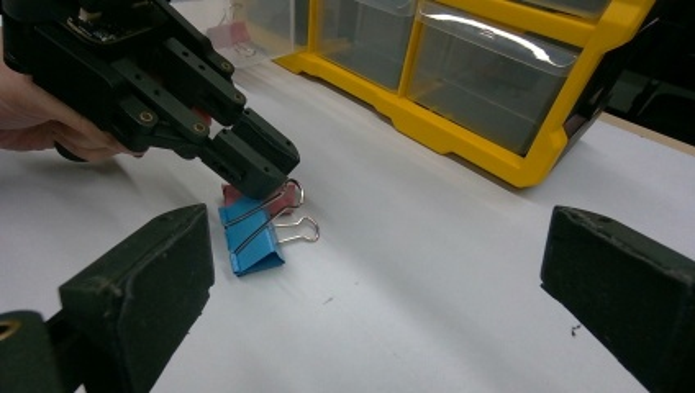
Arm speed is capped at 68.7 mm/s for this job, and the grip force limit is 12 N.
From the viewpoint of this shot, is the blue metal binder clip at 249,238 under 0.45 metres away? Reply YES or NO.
YES.
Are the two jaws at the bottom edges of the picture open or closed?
Wide open.
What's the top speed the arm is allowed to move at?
The arm speed is capped at 68.7 mm/s.
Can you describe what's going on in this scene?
A camera looks between two dark gripper jaws at a white work surface where small binder clips lie together. A hand at the left holds a black mechanical device whose tip reaches over the clips. Behind them is a storage unit with see-through drawers.
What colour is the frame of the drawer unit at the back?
Yellow.
